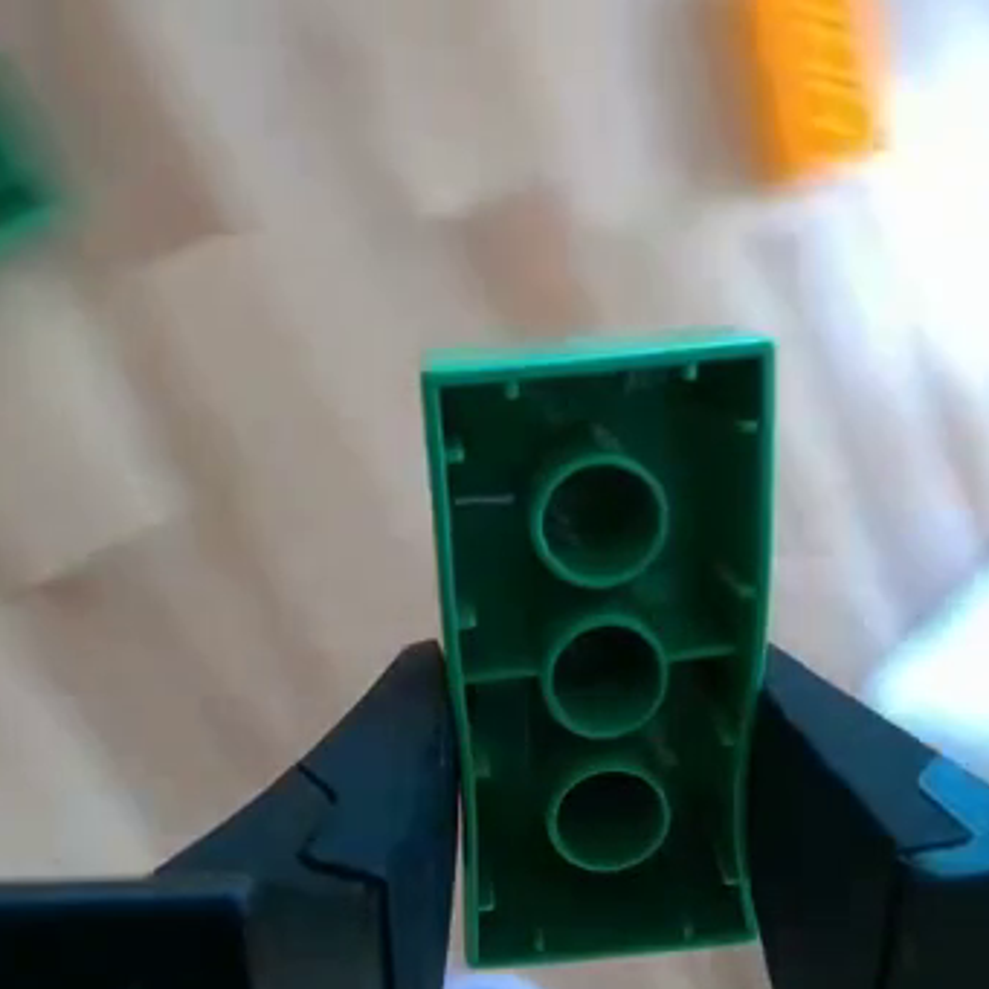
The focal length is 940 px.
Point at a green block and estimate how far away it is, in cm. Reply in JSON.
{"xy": [598, 436], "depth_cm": 8.8}
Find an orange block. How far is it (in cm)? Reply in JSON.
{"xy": [799, 47], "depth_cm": 26.3}
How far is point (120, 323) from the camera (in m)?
0.206
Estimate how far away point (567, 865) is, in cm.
10.1
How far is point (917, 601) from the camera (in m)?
0.326
